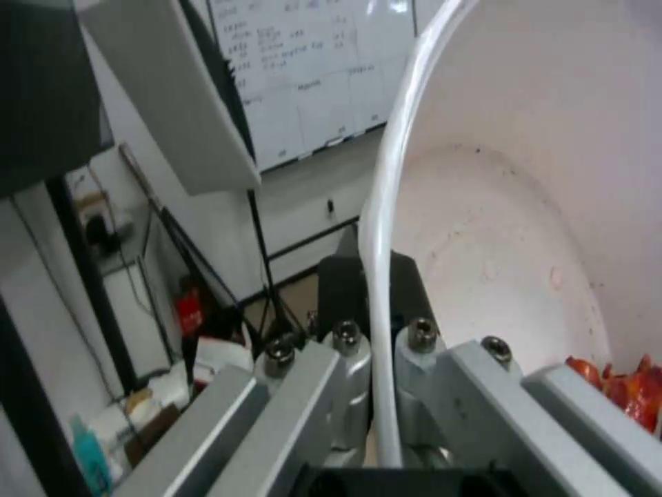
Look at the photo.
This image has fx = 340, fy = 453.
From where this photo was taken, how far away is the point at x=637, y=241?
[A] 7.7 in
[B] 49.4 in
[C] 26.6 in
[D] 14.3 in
[A] 7.7 in
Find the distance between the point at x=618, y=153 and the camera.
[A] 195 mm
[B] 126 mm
[A] 195 mm
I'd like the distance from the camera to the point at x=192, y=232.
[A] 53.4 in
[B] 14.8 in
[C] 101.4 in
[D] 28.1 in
[C] 101.4 in
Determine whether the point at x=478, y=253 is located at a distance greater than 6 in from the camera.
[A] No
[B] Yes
[B] Yes
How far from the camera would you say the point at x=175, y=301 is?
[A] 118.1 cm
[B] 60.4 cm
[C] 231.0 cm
[C] 231.0 cm
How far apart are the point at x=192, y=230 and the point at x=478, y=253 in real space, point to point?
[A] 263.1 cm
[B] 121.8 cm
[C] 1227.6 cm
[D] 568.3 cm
[A] 263.1 cm
